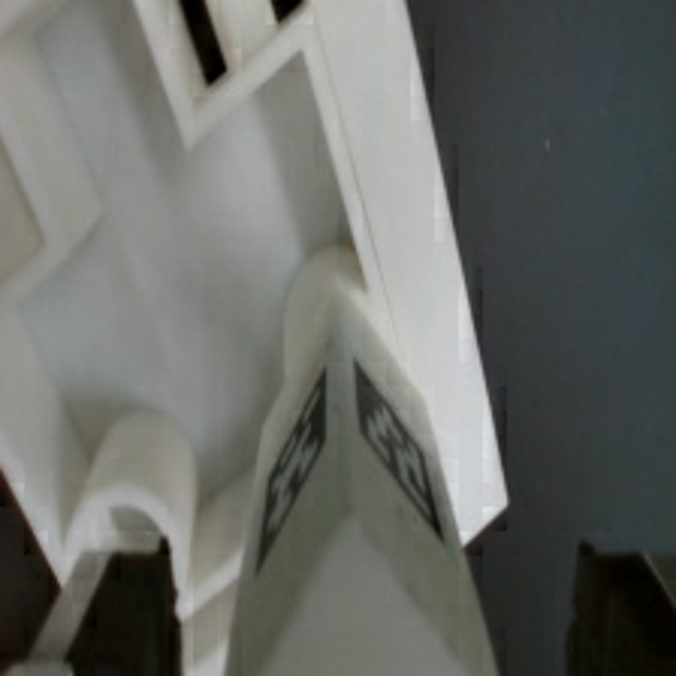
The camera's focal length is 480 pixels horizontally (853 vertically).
> the depth at the surface at [354, 342]? Measure in centimetres. Reply in plain English.
10.9 cm, roughly.
> Depth comparison between the surface at [264, 526] and the surface at [611, 176]: which is farther? Reply in plain English.
The surface at [611, 176] is further.
> What's the depth of the surface at [659, 547] in this frame? Measure in centimetres. Reply in plain English.
Depth: 20.5 cm.
> Please report the distance between the lens and the surface at [146, 251]. Measure in centimetres. Reply in plain English.
Roughly 14.9 cm from the viewpoint.
> Say the depth of the surface at [469, 197]. Measure in centimetres. Reply in plain English.
Depth: 16.0 cm.
> Depth reading at the surface at [288, 218]? Measure in centimetres. Reply in plain English.
15.3 cm.
